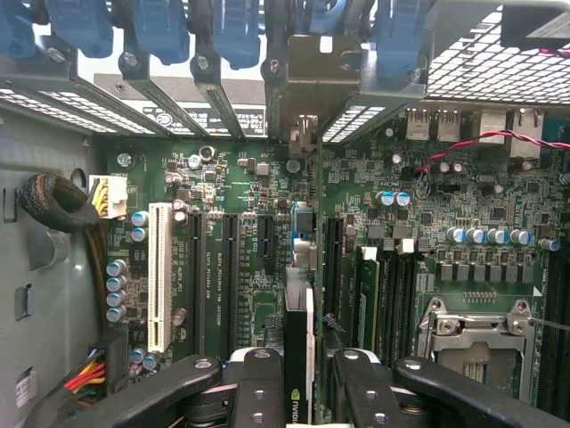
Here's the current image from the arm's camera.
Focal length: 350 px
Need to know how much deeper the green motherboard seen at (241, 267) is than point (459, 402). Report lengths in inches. The green motherboard seen at (241, 267) is more remote from the camera than point (459, 402) by 5.1 inches.
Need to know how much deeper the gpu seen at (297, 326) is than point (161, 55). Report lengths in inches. The gpu seen at (297, 326) is more remote from the camera than point (161, 55) by 1.2 inches.
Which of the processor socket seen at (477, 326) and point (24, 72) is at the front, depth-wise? Of the processor socket seen at (477, 326) and point (24, 72), the one in front from the camera's view is point (24, 72).
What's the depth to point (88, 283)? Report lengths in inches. Looking through the camera, point (88, 283) is about 7.9 inches away.
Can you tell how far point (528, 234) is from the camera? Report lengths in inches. Point (528, 234) appears at a camera distance of 8.4 inches.
